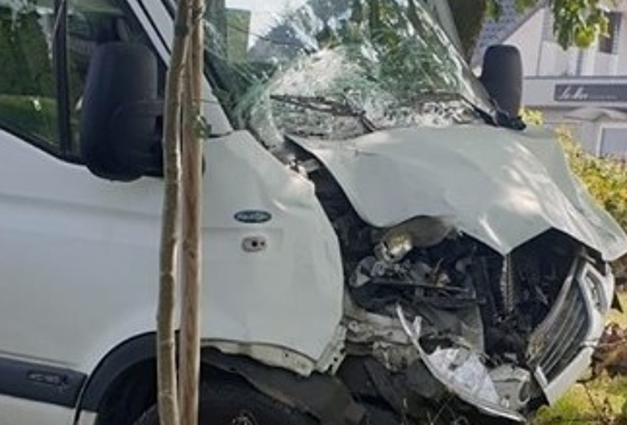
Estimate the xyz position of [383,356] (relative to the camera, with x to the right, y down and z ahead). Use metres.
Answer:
(0.23, 0.48, 3.87)

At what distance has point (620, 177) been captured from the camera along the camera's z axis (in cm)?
1239

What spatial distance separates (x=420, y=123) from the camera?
4.49 metres

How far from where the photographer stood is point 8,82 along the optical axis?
4.04 meters

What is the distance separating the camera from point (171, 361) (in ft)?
10.1

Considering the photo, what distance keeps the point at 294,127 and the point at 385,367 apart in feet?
2.95

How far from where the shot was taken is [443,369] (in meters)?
3.86

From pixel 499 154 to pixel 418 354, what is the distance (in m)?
0.93

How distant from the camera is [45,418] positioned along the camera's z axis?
4.10 metres

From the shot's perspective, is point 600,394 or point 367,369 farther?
point 600,394

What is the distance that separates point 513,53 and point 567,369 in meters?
2.11

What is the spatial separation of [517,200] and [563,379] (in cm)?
70

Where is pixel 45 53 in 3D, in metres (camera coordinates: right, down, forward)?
(-0.93, -0.55, 3.98)

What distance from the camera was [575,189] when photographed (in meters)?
4.91

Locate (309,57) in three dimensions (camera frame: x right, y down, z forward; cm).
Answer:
(-1, -59, 433)

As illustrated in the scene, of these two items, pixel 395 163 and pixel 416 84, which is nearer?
pixel 395 163

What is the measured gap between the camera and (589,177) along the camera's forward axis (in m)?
12.2

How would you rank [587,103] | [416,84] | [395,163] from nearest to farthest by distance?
[395,163] < [416,84] < [587,103]

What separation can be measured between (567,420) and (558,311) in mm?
905

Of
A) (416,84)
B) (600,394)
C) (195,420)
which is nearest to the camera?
(195,420)

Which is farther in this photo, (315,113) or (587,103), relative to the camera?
(587,103)

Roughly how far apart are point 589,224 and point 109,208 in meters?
2.01

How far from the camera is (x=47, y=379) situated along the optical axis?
4076 mm
